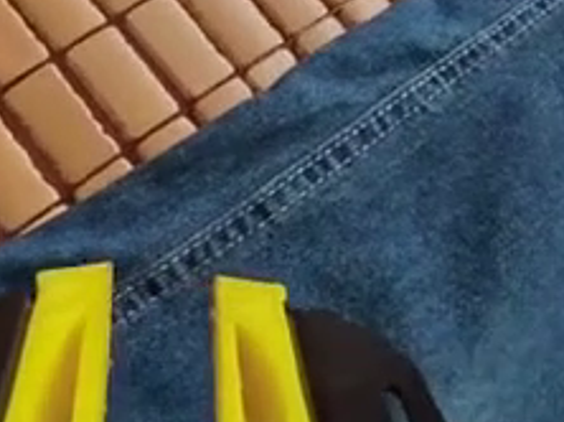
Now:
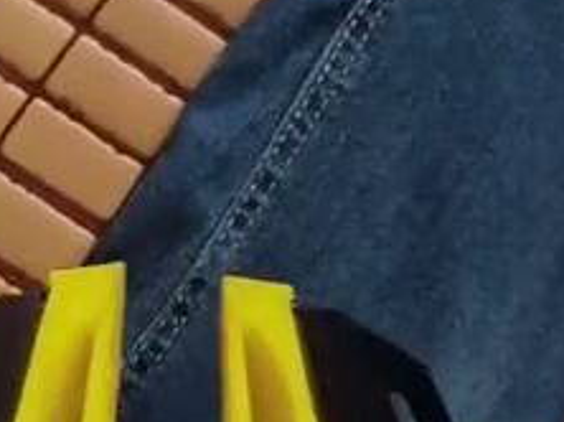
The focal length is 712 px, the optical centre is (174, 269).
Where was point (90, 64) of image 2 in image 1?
out of view
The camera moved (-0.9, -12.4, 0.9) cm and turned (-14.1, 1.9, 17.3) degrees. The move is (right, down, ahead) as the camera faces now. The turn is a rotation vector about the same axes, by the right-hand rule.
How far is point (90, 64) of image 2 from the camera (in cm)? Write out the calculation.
Same point in image 1: out of view, so can't triangulate
Depth ≈ 26.3 cm
